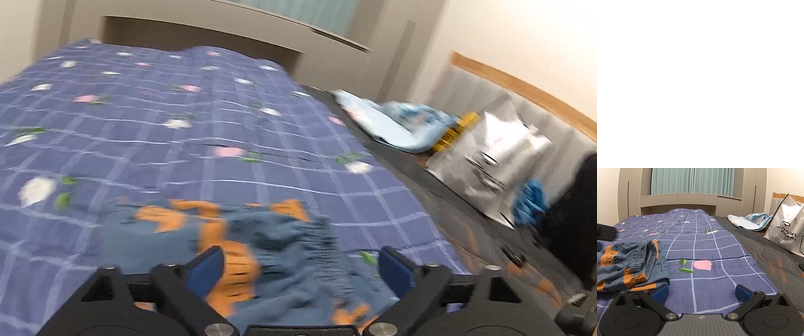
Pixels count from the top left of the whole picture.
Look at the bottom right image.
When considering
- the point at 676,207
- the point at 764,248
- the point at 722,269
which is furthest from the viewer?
the point at 676,207

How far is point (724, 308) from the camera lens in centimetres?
12.0

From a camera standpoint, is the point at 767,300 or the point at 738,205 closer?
the point at 767,300

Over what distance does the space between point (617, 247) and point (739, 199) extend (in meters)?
2.079

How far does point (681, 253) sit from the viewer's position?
270 mm

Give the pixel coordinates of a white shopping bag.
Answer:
[791,228]

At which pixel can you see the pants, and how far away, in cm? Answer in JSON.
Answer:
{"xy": [626, 264], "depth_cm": 16.2}

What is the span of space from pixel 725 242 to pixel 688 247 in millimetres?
118

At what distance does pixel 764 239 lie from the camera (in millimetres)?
591

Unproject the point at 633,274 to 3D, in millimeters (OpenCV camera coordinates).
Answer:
(-111, 35, 146)

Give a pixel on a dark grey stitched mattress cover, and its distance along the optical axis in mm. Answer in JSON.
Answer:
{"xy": [771, 261], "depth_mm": 329}

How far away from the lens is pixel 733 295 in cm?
13.9

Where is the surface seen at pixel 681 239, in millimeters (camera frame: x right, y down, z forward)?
(-64, -42, 355)

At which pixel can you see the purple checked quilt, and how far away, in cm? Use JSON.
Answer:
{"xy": [708, 252], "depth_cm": 28.7}

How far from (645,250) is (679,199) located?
5.670 ft

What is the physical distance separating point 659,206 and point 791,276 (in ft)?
6.908

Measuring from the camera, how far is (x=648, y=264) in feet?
0.583

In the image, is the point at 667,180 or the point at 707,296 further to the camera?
the point at 667,180

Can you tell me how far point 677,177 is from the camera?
180.9cm

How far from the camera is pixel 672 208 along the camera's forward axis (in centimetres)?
181.1

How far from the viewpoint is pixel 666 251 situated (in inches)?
10.70
